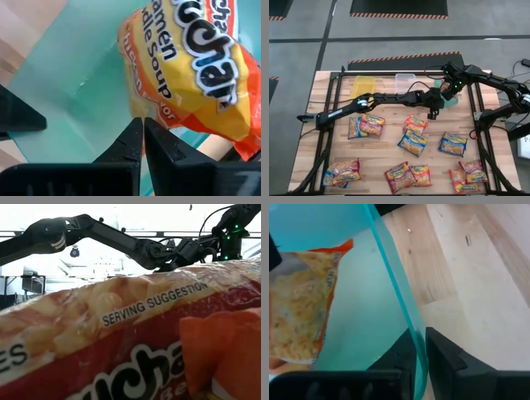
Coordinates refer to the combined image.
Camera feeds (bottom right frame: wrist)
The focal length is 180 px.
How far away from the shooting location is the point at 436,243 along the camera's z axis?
0.596 ft

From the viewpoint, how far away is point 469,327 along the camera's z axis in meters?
0.134

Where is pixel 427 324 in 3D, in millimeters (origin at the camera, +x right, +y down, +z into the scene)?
(24, 19, 149)

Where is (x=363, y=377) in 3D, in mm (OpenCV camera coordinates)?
(-7, 15, 35)

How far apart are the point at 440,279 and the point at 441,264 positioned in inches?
0.64

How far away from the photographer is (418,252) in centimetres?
18.6

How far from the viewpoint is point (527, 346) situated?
113 mm

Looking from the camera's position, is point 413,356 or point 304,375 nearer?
point 304,375

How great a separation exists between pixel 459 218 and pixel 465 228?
17 mm

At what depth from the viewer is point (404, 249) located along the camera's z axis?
19.7 cm

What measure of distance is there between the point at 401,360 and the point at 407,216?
19.9 centimetres

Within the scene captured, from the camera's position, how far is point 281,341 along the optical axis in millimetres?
119

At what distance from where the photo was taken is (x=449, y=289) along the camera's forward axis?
6.05 inches

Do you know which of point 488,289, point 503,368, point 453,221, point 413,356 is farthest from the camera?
point 453,221

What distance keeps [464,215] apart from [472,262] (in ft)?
0.201

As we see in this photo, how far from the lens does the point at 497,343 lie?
0.122 metres

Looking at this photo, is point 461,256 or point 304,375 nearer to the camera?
point 304,375
